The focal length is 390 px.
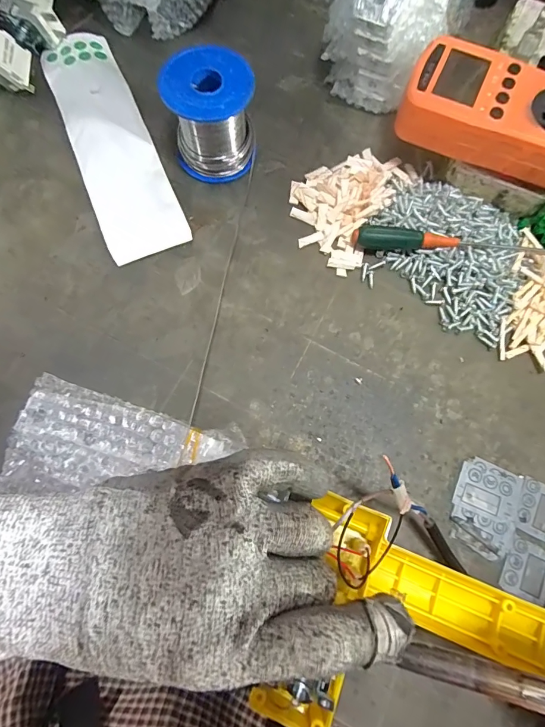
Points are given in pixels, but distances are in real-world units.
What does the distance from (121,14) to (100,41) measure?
0.029 m

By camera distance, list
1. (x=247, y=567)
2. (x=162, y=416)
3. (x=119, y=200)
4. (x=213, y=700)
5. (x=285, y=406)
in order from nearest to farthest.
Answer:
(x=247, y=567) → (x=162, y=416) → (x=285, y=406) → (x=119, y=200) → (x=213, y=700)

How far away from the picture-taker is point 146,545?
0.145 m

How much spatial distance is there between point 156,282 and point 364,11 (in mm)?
236

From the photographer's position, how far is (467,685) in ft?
0.528

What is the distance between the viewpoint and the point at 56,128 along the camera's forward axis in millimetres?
316

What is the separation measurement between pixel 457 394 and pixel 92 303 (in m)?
0.270

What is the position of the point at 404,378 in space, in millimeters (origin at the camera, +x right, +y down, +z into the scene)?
(94, 11, 276)

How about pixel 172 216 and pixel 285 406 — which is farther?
pixel 172 216

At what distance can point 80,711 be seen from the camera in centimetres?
31.2

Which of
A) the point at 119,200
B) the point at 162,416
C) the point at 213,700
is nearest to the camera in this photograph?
the point at 162,416

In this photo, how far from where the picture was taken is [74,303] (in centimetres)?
28.1

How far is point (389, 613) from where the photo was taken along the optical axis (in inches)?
5.90

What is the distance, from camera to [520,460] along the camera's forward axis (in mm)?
263

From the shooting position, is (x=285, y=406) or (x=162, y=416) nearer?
(x=162, y=416)

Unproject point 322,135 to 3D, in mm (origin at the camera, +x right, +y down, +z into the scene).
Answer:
(42, -193, 326)

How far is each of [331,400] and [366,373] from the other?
0.033 meters

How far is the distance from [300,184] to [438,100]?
0.349 feet

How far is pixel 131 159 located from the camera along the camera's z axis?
1.007ft

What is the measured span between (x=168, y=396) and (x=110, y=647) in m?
0.154

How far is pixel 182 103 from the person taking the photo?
25.8cm

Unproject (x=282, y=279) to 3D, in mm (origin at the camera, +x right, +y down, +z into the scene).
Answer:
(8, -63, 292)

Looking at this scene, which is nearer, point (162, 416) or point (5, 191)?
point (162, 416)
